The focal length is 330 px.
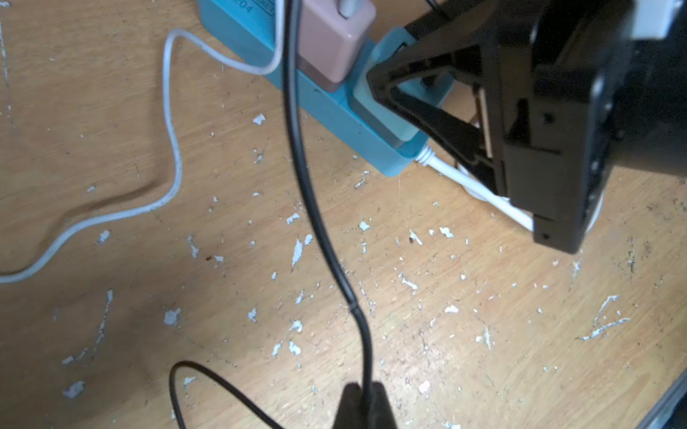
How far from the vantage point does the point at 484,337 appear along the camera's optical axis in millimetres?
223

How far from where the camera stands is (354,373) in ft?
0.65

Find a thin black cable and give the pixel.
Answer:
(308,199)

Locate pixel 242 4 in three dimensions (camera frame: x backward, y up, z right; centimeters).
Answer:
(-18.2, 10.8, -5.5)

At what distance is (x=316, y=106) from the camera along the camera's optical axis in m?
0.20

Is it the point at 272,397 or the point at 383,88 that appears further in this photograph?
the point at 272,397

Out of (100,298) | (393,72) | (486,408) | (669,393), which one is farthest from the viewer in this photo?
(669,393)

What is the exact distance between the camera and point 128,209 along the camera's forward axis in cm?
18.1

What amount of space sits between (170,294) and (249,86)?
124mm

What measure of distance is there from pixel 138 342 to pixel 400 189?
0.17 m

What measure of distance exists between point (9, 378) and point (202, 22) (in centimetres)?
19.7

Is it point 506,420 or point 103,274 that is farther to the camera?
point 506,420

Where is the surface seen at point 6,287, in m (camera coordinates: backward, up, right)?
(-0.163, -0.033, -0.160)

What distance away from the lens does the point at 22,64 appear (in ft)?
0.59

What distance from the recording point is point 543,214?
0.333 feet

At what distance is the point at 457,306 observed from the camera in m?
0.22

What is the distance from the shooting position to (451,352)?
215 millimetres
